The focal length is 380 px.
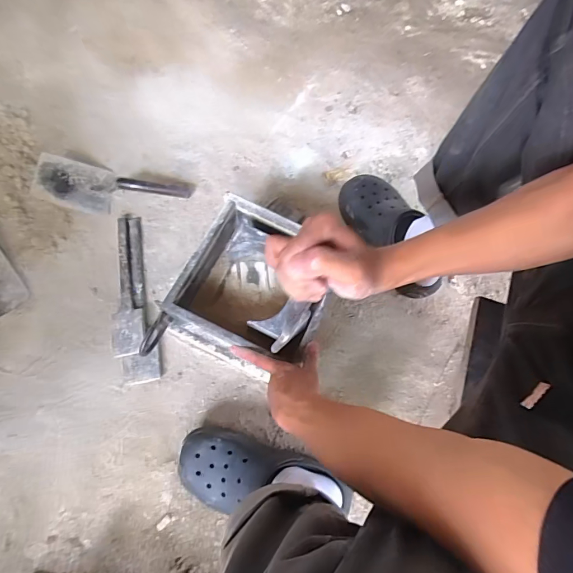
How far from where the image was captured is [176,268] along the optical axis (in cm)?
73.7

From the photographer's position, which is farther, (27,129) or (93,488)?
(27,129)

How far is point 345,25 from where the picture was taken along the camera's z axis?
102.9 cm

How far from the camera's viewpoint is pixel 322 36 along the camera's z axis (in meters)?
1.002

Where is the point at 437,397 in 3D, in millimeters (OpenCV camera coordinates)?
(262, 193, 641)

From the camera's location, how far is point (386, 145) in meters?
0.862

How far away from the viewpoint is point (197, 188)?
2.584 ft

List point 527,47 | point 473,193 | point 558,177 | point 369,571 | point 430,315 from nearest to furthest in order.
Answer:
point 369,571 → point 558,177 → point 527,47 → point 473,193 → point 430,315

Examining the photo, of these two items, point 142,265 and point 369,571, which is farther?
point 142,265

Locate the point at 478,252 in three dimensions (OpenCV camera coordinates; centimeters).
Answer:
(17.5, -3.1, 33.9)

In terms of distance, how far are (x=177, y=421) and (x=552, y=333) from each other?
1.834 feet

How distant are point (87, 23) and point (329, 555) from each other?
117.6 centimetres

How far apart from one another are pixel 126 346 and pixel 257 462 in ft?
1.008

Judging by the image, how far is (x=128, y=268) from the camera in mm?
718

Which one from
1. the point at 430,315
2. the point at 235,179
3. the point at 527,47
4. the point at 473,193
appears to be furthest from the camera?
the point at 235,179

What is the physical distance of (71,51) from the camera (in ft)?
2.962

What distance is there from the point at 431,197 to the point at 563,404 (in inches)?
14.65

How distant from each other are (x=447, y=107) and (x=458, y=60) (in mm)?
190

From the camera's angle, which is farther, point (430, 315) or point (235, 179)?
point (235, 179)

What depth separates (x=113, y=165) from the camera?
813mm

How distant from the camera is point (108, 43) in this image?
93.6 centimetres

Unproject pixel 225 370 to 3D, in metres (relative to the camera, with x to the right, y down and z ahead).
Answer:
(-0.110, 0.152, 0.678)

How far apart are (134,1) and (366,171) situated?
68.8cm
